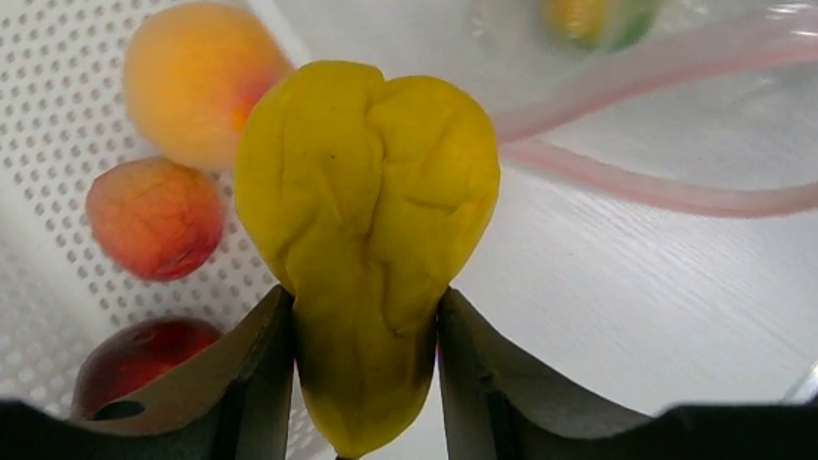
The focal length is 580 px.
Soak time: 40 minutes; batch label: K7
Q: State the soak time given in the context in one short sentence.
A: The soak time is 40 minutes.
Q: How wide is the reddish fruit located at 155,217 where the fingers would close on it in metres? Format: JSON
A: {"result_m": 0.063}
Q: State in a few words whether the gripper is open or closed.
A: Closed around an object
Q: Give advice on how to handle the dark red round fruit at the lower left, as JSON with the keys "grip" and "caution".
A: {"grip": "gentle, around the sides", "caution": "avoid squeezing hard, as it may bruise"}
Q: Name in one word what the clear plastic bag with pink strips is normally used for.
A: Storage
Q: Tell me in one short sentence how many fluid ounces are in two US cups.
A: Two US cups contain 16 US fluid ounces.
